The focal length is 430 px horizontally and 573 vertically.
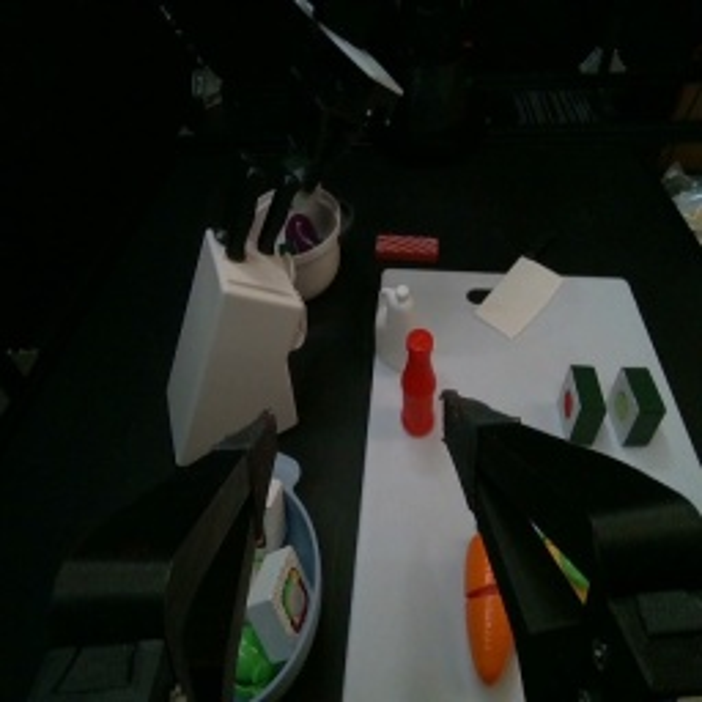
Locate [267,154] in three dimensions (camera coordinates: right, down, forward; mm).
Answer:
(-140, -247, 707)

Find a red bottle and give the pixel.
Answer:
[418,382]

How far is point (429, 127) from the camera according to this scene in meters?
0.642

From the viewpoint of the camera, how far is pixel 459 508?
13.48 inches

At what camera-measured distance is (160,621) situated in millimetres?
57

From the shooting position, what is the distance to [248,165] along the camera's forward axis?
0.302 m

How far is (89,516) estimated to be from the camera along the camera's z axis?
373 millimetres

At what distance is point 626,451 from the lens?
14.19 inches

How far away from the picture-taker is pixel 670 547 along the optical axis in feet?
0.198

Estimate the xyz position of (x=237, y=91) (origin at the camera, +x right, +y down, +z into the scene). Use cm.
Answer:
(-21.8, -37.3, 80.8)

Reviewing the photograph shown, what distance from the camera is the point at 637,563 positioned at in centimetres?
6.1
